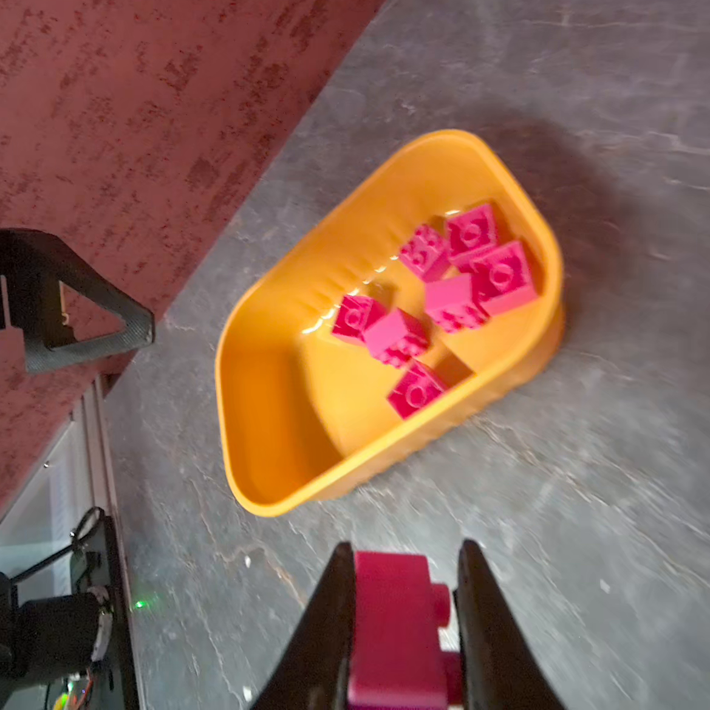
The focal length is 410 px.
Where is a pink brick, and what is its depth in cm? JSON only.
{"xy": [424, 258], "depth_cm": 28.7}
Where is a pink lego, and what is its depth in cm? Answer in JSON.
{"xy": [395, 339], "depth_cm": 26.6}
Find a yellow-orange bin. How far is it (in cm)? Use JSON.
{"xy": [314, 430], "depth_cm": 32.3}
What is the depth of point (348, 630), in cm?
7.5
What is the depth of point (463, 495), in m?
0.248
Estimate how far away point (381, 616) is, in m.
0.079
